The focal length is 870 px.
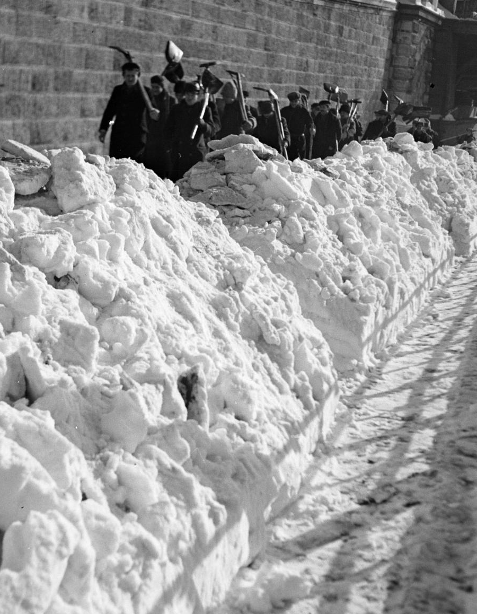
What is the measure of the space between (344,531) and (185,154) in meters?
5.58

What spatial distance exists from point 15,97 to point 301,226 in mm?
4955

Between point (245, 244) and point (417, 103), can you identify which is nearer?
point (245, 244)

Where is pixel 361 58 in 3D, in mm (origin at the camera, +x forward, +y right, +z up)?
(23493, 3303, 6705)

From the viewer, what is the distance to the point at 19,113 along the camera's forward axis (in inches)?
400

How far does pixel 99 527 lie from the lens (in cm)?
278

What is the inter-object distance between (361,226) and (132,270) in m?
3.61

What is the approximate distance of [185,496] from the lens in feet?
10.6

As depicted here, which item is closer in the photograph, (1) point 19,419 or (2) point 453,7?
(1) point 19,419

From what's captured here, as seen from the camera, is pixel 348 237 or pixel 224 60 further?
pixel 224 60

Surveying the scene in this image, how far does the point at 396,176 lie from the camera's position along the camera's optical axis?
10.3 meters

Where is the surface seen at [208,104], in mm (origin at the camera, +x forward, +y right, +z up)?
(9036, -318, 2105)

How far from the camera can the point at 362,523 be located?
3.78 metres

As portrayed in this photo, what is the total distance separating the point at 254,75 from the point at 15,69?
7.57m

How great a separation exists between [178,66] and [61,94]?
4.99 ft

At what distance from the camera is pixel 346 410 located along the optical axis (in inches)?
201

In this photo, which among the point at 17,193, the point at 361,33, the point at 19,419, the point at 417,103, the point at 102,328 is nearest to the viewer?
the point at 19,419

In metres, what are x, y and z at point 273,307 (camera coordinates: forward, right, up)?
(5.26, 0.21, 0.00)

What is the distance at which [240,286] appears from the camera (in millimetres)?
5185

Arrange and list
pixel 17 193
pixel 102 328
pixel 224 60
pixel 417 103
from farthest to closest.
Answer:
1. pixel 417 103
2. pixel 224 60
3. pixel 17 193
4. pixel 102 328

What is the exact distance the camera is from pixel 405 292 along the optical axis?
728 cm

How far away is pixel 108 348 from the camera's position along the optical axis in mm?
3722

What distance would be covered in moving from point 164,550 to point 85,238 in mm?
1893
